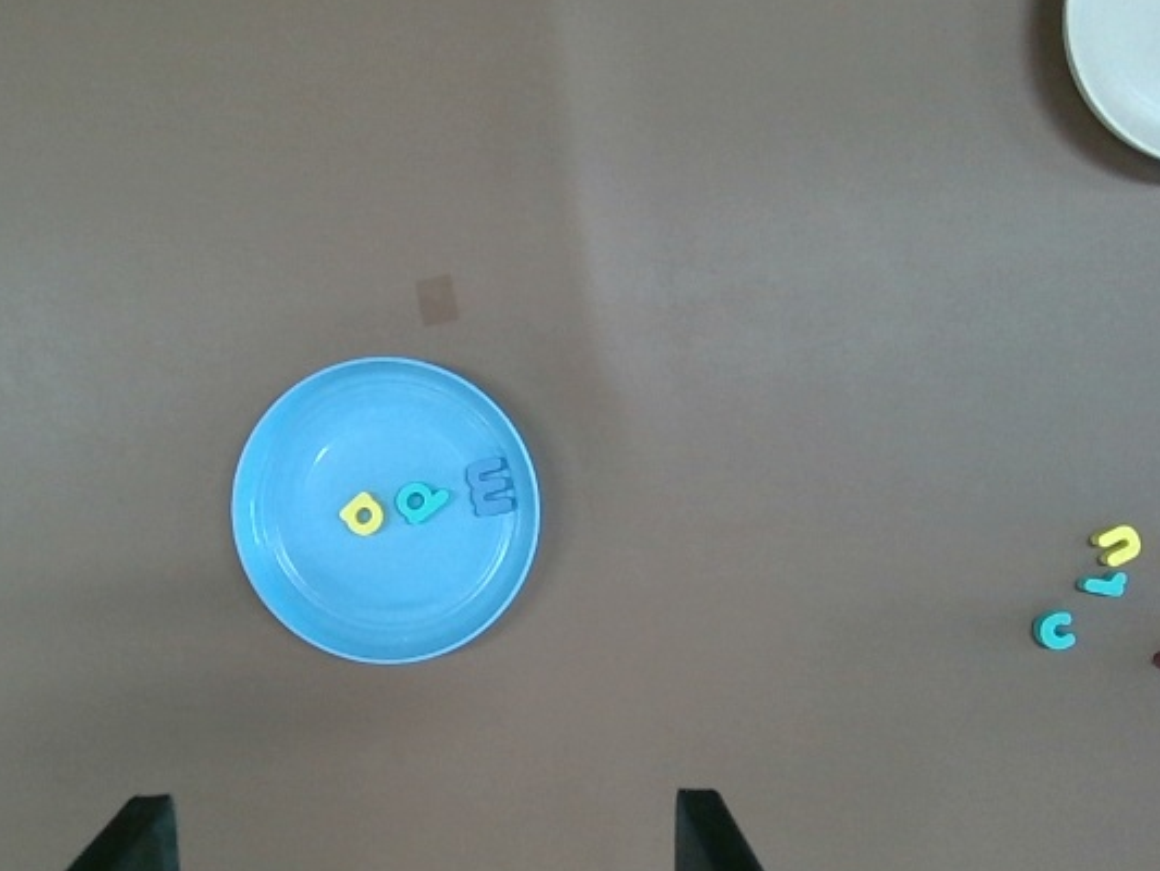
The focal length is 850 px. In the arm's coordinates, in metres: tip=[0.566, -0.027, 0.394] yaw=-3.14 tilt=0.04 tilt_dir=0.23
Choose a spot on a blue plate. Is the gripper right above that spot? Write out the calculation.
Blue plate: at (392, 582)
Going straight down, the gripper lands at: (491, 524)
Error right in the image ~ -0.066 m
Error up in the image ~ -0.038 m
Image right, in the arm's axes = (cos(yaw), sin(yaw)) = (cos(-3.14), sin(-3.14)) = (-1.000, -0.002)
Image up, in the arm's axes = (-sin(yaw), cos(yaw)) = (0.002, -1.000)
Move = error right * image right + error up * image up = -0.066 * (-1.000, -0.002) + (-0.038) * (0.002, -1.000) = (0.066, 0.038) m
New position = tip + move = (0.566, -0.027) + (0.066, 0.038) = (0.632, 0.011) m
Distance to move = sqrt(0.066**2 + 0.038**2) = 0.076 m
Lined up (within 0.02 m)? 0.076 >= 0.02, so no
